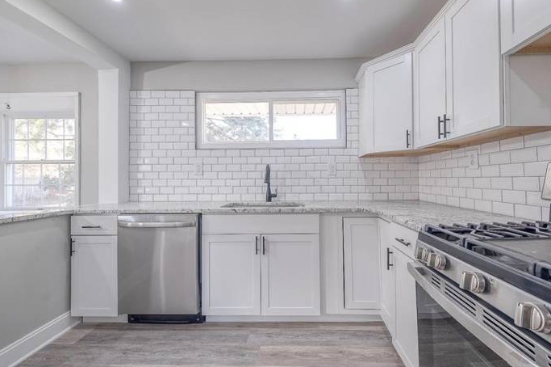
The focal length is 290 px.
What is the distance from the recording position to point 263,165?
10.0 feet

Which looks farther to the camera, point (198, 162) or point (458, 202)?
point (198, 162)

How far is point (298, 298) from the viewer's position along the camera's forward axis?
7.69 ft

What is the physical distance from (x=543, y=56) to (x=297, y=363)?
209cm

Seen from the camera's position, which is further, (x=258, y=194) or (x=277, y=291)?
(x=258, y=194)

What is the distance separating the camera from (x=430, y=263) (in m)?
1.12

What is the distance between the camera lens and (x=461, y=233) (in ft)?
3.92

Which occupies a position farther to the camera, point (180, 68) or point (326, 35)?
point (180, 68)

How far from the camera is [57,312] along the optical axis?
2.35m

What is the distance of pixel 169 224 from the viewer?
2.37 metres

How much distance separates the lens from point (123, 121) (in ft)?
9.99

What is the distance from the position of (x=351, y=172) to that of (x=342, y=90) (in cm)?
86

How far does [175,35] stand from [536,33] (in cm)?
251

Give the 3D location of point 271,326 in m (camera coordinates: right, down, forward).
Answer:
(-0.03, 1.13, 2.36)

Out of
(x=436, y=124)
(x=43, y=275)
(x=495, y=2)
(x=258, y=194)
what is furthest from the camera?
(x=258, y=194)

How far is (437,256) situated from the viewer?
1080mm

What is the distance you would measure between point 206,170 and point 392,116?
1.88 metres

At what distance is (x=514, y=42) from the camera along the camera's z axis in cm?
116

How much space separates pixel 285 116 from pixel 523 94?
2.13m

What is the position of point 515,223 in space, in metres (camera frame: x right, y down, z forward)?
(1.11, 0.18, 1.30)

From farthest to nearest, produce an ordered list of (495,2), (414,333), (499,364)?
(414,333) → (495,2) → (499,364)

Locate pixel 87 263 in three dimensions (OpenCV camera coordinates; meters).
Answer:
(-1.51, 0.64, 2.45)

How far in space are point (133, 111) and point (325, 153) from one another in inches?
81.6
